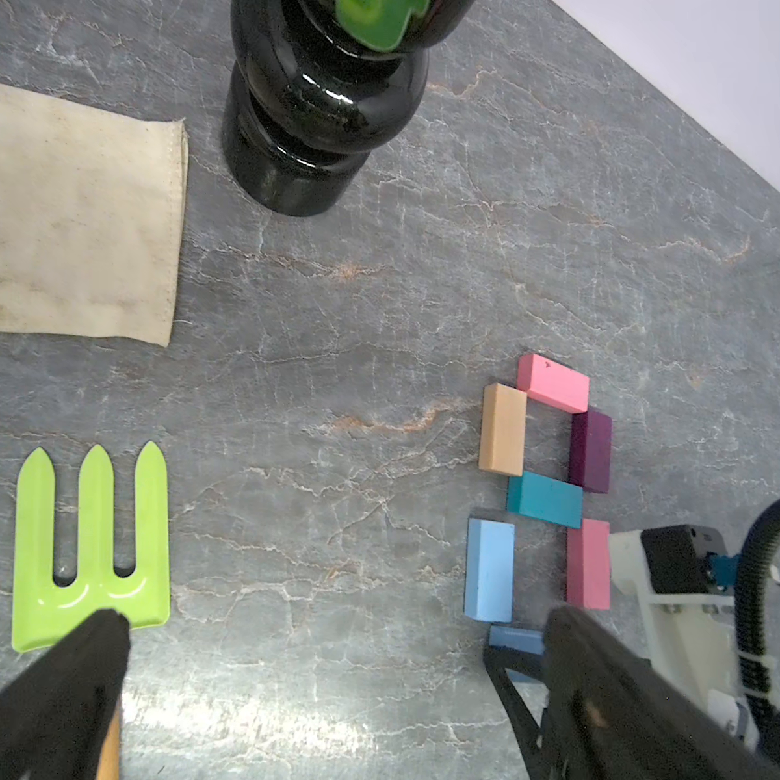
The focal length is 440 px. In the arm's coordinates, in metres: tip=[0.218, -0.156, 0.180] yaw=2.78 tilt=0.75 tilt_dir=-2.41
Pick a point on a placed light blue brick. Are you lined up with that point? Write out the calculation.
Placed light blue brick: at (488, 556)
Where the gripper would land, going straight down: (206, 532)
Offset right in the image ≈ 0.183 m
Offset up in the image ≈ -0.021 m
Image right, in the arm's axes = (cos(yaw), sin(yaw)) = (cos(2.78), sin(2.78)) = (-0.935, 0.354)
Image up, in the arm's axes = (-sin(yaw), cos(yaw)) = (-0.354, -0.935)
Move = offset right * image right + offset up * image up = 0.183 * (-0.935, 0.354) + (-0.021) * (-0.354, -0.935) = (-0.164, 0.084) m
Target = tip + move = (0.218, -0.156) + (-0.164, 0.084) = (0.054, -0.072) m
Distance to move = sqrt((-0.164)^2 + 0.084^2) = 0.184 m
Lined up (within 0.02 m)? 0.184 >= 0.02, so no
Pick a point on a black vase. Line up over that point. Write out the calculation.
Black vase: at (324, 99)
Where the gripper would land, going straight down: (206, 532)
Offset right in the image ≈ 0.030 m
Offset up in the image ≈ 0.194 m
Image right, in the arm's axes = (cos(yaw), sin(yaw)) = (cos(2.78), sin(2.78)) = (-0.935, 0.354)
Image up, in the arm's axes = (-sin(yaw), cos(yaw)) = (-0.354, -0.935)
Move = offset right * image right + offset up * image up = 0.030 * (-0.935, 0.354) + 0.194 * (-0.354, -0.935) = (-0.097, -0.171) m
Target = tip + move = (0.218, -0.156) + (-0.097, -0.171) = (0.121, -0.327) m
Distance to move = sqrt((-0.097)^2 + (-0.171)^2) = 0.197 m
Lined up before moving (within 0.02 m)? 0.197 >= 0.02, so no
